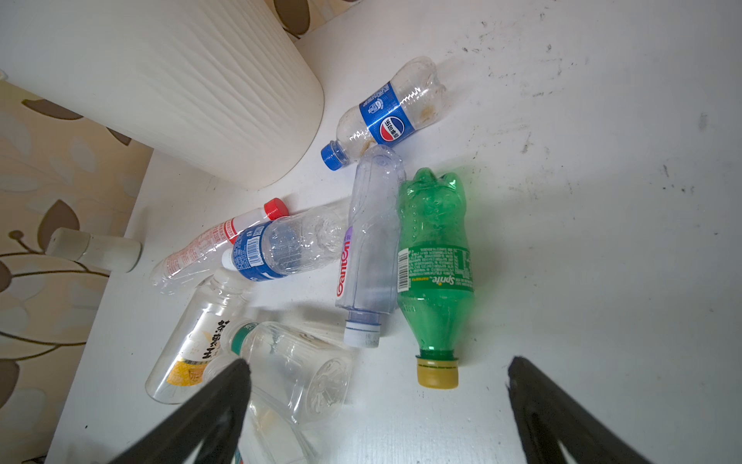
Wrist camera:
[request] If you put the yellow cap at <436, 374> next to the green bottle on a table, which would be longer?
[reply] The green bottle.
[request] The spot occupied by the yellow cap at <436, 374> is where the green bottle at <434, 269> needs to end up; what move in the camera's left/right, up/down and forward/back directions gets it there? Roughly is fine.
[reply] 0 mm right, then 68 mm down, then 7 mm back.
